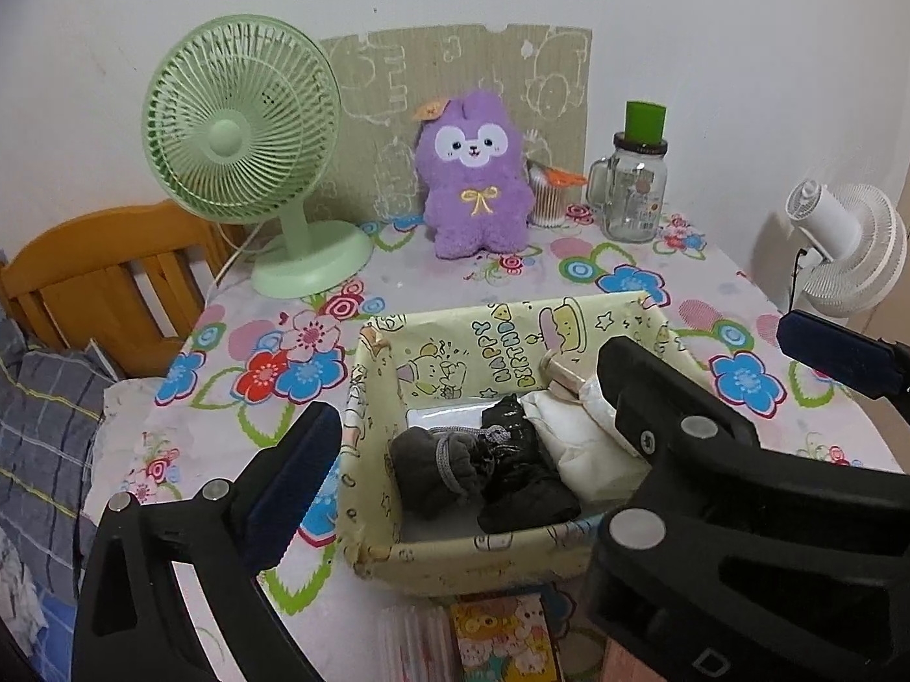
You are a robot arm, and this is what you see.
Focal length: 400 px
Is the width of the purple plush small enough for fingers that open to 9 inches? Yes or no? yes
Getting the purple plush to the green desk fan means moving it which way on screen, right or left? left
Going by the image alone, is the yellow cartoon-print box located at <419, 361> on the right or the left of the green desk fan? right
